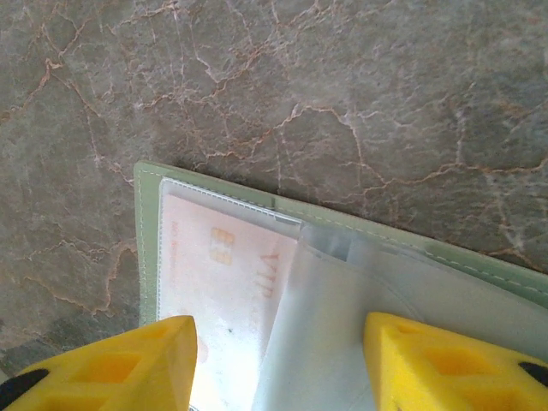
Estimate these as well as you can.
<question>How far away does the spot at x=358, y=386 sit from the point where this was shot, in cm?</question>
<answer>Roughly 9.8cm from the viewpoint.</answer>
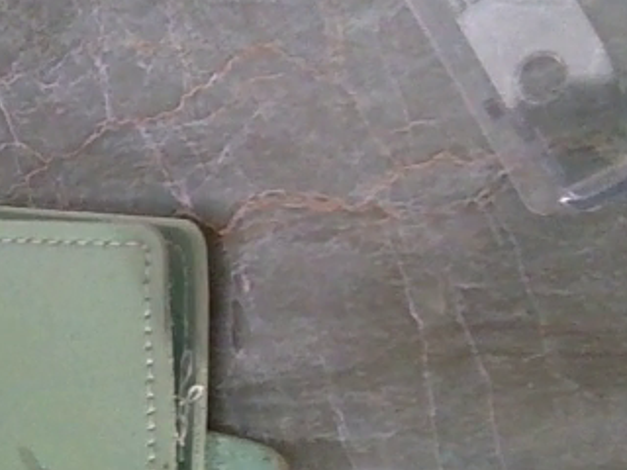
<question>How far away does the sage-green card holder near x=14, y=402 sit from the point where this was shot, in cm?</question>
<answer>Roughly 13.8cm from the viewpoint.</answer>
